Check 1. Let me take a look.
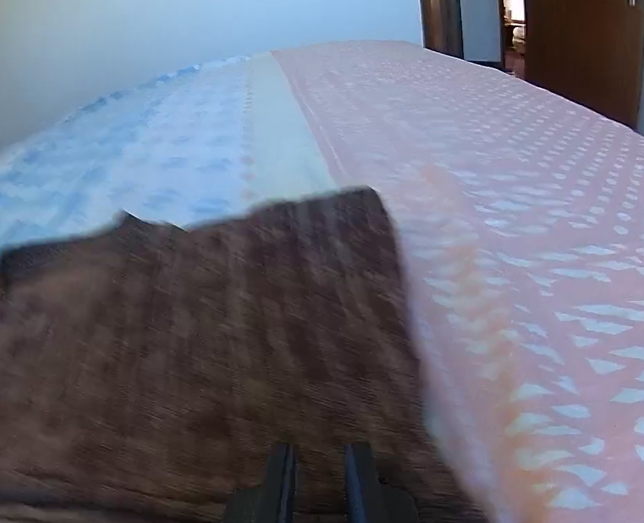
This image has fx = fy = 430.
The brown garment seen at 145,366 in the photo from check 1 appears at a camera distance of 16.2 centimetres.
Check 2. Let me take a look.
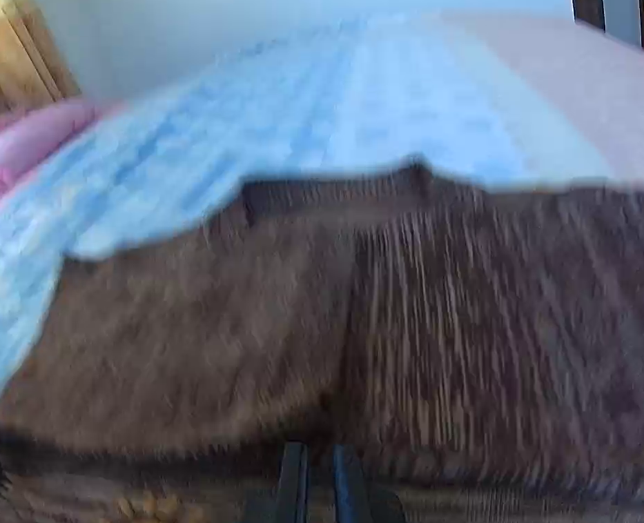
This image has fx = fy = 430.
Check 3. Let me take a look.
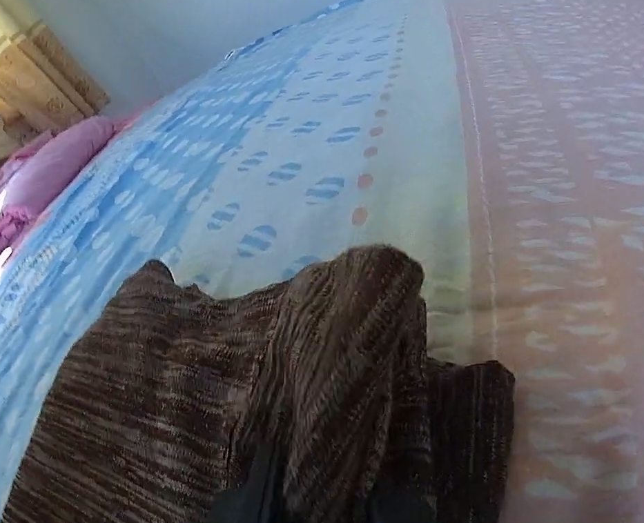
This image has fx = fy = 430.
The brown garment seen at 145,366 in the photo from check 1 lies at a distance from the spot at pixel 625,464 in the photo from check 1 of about 18.7 centimetres.
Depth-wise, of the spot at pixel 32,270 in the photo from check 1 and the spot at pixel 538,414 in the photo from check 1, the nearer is the spot at pixel 538,414 in the photo from check 1.
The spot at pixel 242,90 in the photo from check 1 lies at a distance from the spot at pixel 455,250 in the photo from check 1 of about 56.0 centimetres.
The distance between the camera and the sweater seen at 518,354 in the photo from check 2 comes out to 14.3 centimetres.
